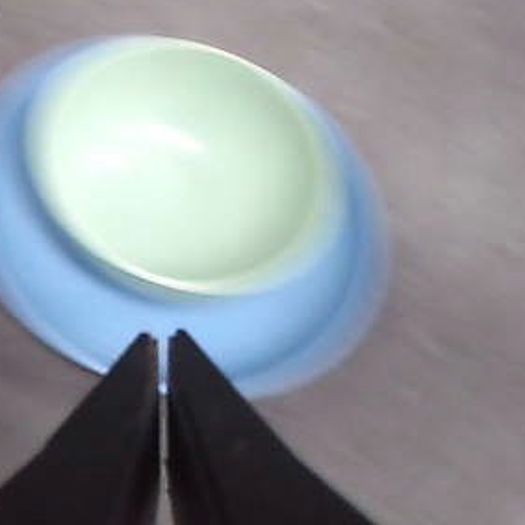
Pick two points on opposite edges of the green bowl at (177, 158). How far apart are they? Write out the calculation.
Actual span ≈ 14.8 cm
Opposite edges: (31, 109), (328, 220)
Apparent span = √((328 - 31)² + (220 - 109)²) = 317 px
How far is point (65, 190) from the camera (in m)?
0.396
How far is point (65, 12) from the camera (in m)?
0.500
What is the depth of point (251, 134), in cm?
43.4
